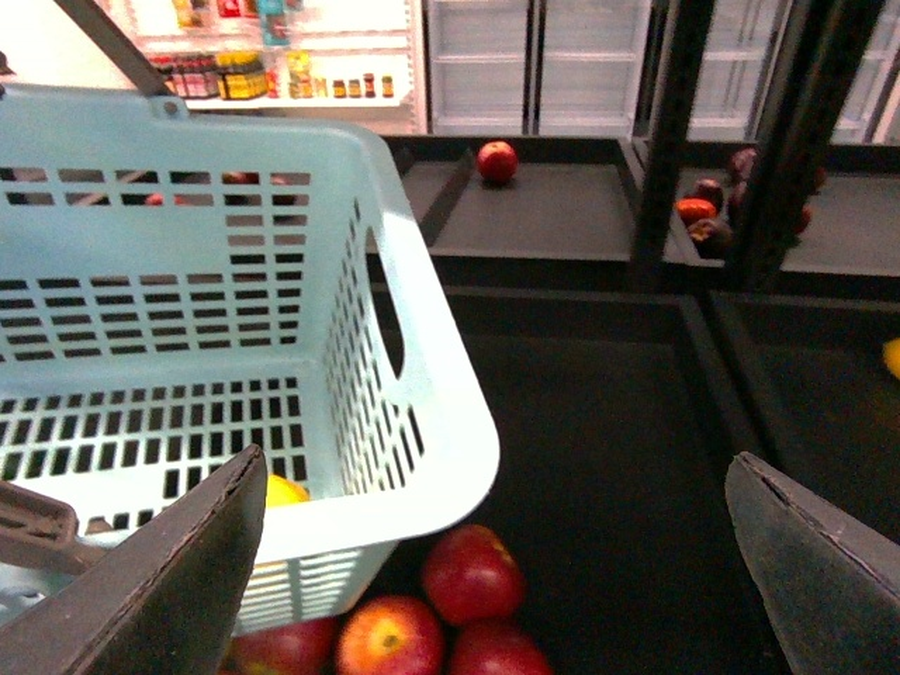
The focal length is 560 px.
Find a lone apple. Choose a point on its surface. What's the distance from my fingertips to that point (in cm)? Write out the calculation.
Where the fingertips would meet: at (494, 470), depth ~ 10.0 cm
Lone apple: at (495, 161), depth ~ 126.7 cm
Forward = object depth - fingertip depth = 126.7 - 10.0 = 116.7 cm
Right of the fingertips ~ 9.5 cm
Down from the fingertips ~ -43.8 cm
Total distance = sqrt(forward**2 + right**2 + down**2) = sqrt(116.7**2 + 9.5**2 + (-43.8)**2) = 125.0 cm
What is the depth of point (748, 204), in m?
0.753
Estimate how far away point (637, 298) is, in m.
0.797
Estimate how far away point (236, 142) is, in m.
0.351
